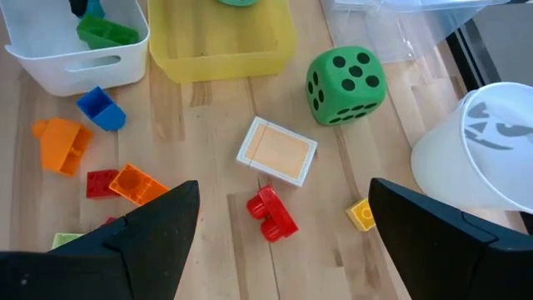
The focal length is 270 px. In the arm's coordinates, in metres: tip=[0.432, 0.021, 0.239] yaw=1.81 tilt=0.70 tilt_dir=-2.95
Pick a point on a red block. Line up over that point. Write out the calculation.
Red block: pixel (265, 207)
Going straight down, the gripper lands at: (266, 227)
Gap right in the picture ≈ -0.002 m
Gap up in the picture ≈ 0.023 m
Picture right, in the arm's axes = (cos(yaw), sin(yaw)) = (cos(1.81), sin(1.81)) = (-0.237, 0.972)
Picture up, in the arm's axes = (-sin(yaw), cos(yaw)) = (-0.972, -0.237)
Move = gap right × picture right + gap up × picture up = -0.002 × (-0.237, 0.972) + 0.023 × (-0.972, -0.237) = (-0.022, -0.007) m
New position = tip + move = (0.432, 0.021) + (-0.022, -0.007) = (0.410, 0.014) m
Distance to move = √((-0.022)² + (-0.007)²) = 0.023 m
Lined up before the move (within 0.02 m)? 0.023 ≥ 0.02, so no
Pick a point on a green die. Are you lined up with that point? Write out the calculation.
Green die: pixel (346, 83)
Going straight down, the gripper lands at: (266, 227)
Gap right in the picture ≈ 0.093 m
Gap up in the picture ≈ 0.162 m
Picture right, in the arm's axes = (cos(yaw), sin(yaw)) = (cos(1.81), sin(1.81)) = (-0.237, 0.972)
Picture up, in the arm's axes = (-sin(yaw), cos(yaw)) = (-0.972, -0.237)
Move = gap right × picture right + gap up × picture up = 0.093 × (-0.237, 0.972) + 0.162 × (-0.972, -0.237) = (-0.180, 0.052) m
New position = tip + move = (0.432, 0.021) + (-0.180, 0.052) = (0.252, 0.073) m
Distance to move = √((-0.180)² + 0.052²) = 0.187 m
Lined up (within 0.02 m)? 0.187 ≥ 0.02, so no
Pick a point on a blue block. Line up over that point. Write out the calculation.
Blue block: pixel (97, 105)
Going straight down, the gripper lands at: (266, 227)
Gap right in the picture ≈ -0.205 m
Gap up in the picture ≈ 0.137 m
Picture right, in the arm's axes = (cos(yaw), sin(yaw)) = (cos(1.81), sin(1.81)) = (-0.237, 0.972)
Picture up, in the arm's axes = (-sin(yaw), cos(yaw)) = (-0.972, -0.237)
Move = gap right × picture right + gap up × picture up = -0.205 × (-0.237, 0.972) + 0.137 × (-0.972, -0.237) = (-0.085, -0.232) m
New position = tip + move = (0.432, 0.021) + (-0.085, -0.232) = (0.347, -0.211) m
Distance to move = √((-0.085)² + (-0.232)²) = 0.247 m
Lined up before the move (within 0.02 m)? 0.247 ≥ 0.02, so no
